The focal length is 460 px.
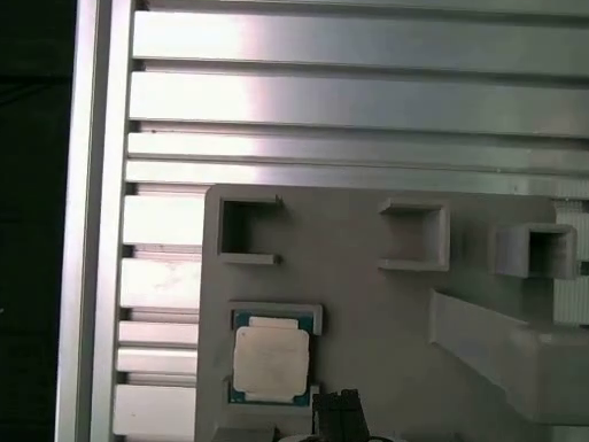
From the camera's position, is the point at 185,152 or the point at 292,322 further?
the point at 185,152

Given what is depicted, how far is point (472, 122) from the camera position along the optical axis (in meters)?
0.289

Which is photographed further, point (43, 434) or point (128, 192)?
point (43, 434)

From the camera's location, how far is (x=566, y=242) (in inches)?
9.44

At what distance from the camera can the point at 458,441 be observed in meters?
0.272

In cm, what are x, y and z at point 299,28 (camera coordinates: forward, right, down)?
(29.6, 0.3, -12.4)

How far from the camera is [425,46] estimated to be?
29.2 cm

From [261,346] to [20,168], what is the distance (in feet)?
3.645

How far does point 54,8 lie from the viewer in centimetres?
115.3

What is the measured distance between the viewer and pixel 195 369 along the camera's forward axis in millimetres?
286

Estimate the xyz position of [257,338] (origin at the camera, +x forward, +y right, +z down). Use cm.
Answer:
(26.5, -2.1, 6.8)

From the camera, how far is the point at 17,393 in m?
1.114

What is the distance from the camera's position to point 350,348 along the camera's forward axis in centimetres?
27.7

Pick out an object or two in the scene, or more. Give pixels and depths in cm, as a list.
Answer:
- cpu [272,359]: 26.3 cm

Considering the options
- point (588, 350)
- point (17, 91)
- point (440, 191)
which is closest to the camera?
point (588, 350)

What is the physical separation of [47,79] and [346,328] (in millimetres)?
1135

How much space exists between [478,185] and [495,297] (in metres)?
0.071

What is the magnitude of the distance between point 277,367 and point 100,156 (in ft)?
0.571
